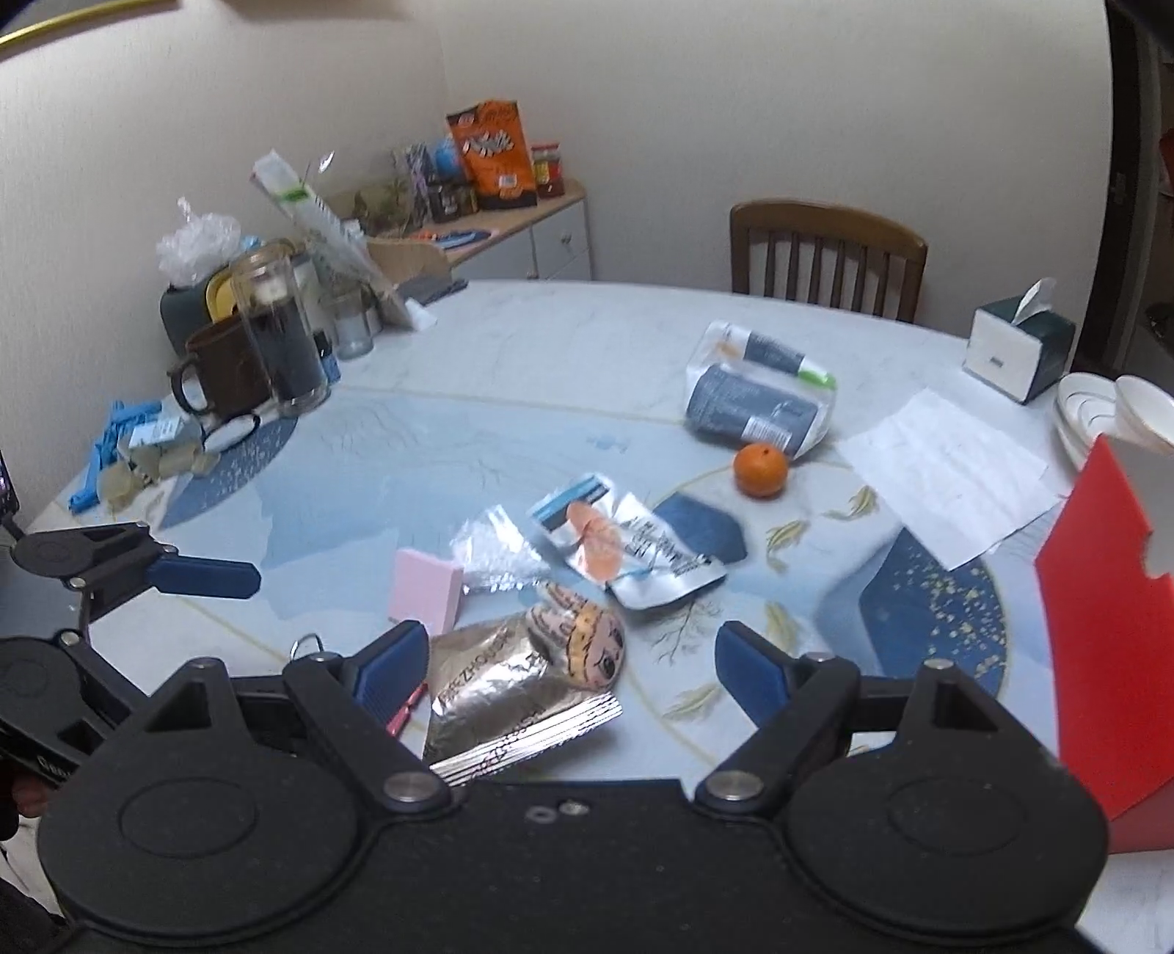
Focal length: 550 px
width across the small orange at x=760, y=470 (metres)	0.04
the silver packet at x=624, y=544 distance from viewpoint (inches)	12
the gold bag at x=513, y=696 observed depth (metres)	0.23
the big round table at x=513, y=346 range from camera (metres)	0.58
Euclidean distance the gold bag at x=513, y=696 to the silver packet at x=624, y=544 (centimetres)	12
